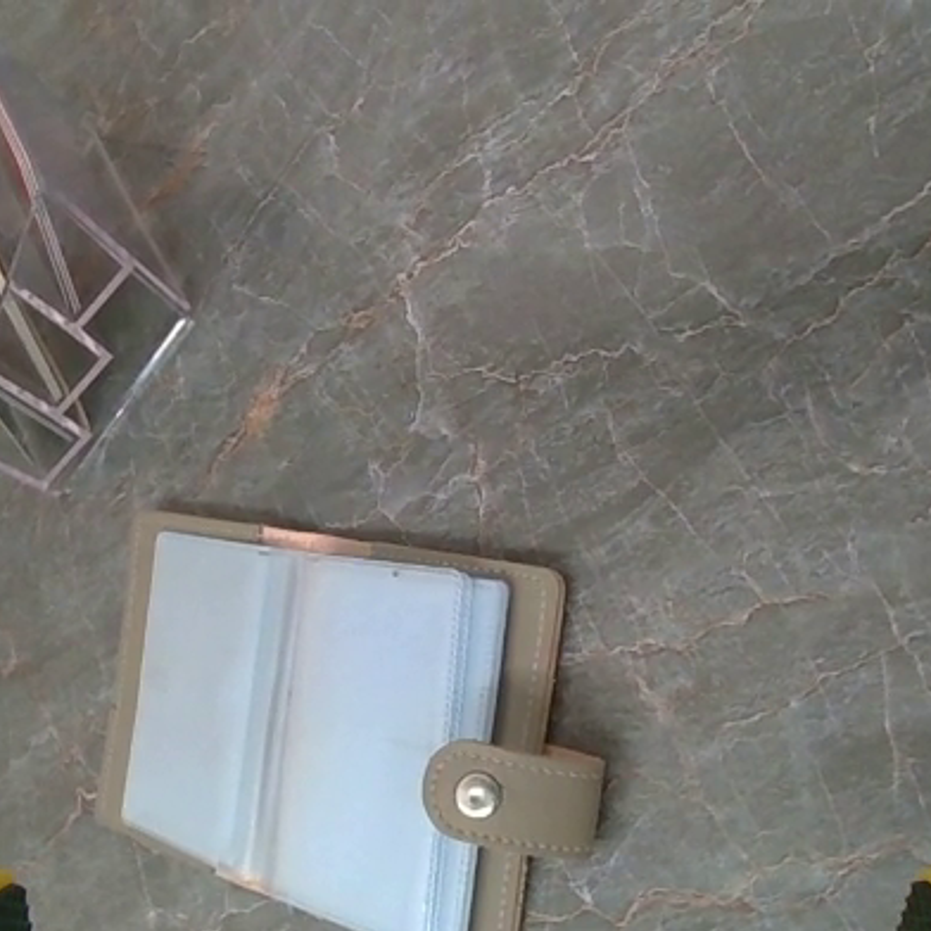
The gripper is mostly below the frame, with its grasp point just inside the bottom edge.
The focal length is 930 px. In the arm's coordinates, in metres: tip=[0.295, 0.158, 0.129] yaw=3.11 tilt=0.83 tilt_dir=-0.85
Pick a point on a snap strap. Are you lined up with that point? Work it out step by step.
Snap strap: pixel (521, 796)
Where the gripper would land, going straight down: (807, 791)
Error right in the image ≈ -0.052 m
Error up in the image ≈ -0.003 m
Image right, in the arm's axes = (cos(yaw), sin(yaw)) = (cos(3.11), sin(3.11)) = (-1.000, 0.032)
Image up, in the arm's axes = (-sin(yaw), cos(yaw)) = (-0.032, -1.000)
Move = error right * image right + error up * image up = -0.052 * (-1.000, 0.032) + (-0.003) * (-0.032, -1.000) = (0.052, 0.001) m
New position = tip + move = (0.295, 0.158) + (0.052, 0.001) = (0.347, 0.159) m
Distance to move = sqrt(0.052^2 + 0.001^2) = 0.052 m
Lined up (within 0.02 m)? 0.052 >= 0.02, so no
